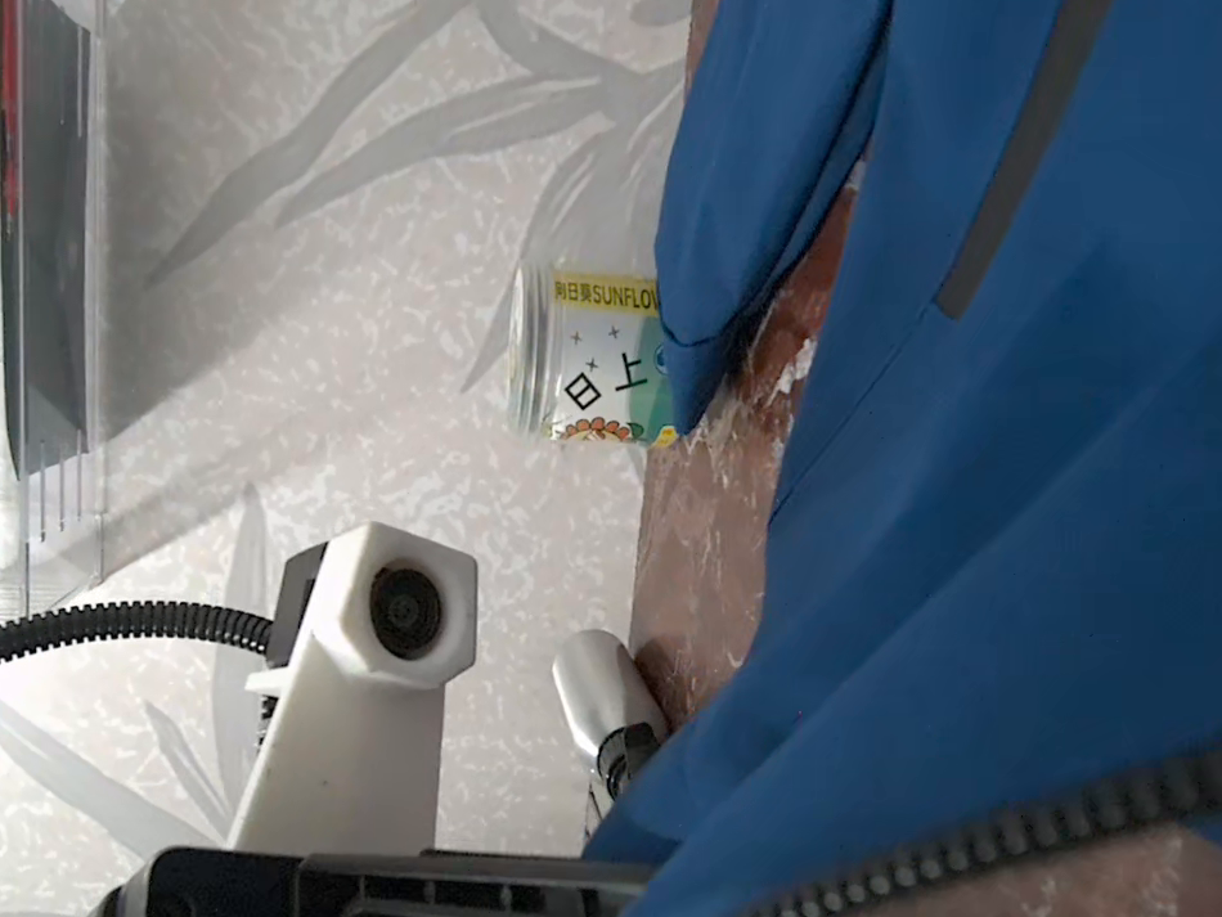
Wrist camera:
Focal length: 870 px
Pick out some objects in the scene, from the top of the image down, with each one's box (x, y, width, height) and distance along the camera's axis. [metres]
clear jar: [508, 264, 171, 182]; 0.409 m
white plastic object: [553, 629, 117, 140]; 0.449 m

